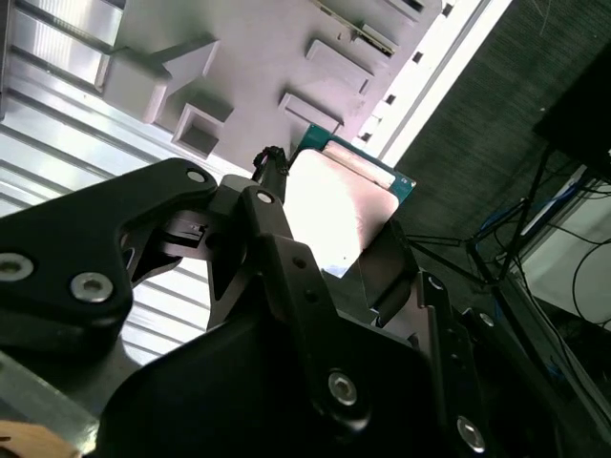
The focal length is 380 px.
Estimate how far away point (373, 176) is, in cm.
14.1
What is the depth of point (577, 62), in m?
1.064
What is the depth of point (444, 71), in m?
0.321
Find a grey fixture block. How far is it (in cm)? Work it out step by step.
Position in the image: (336, 64)
Endpoints: (310, 48), (367, 85)
Size in pixels = sqrt((367 - 310)**2 + (85 - 48)**2) = 68 px
Real size ~ 5.6 cm
Depth = focal length * real size / size in pixels = 380 * 5.6 / 68 = 31.3 cm
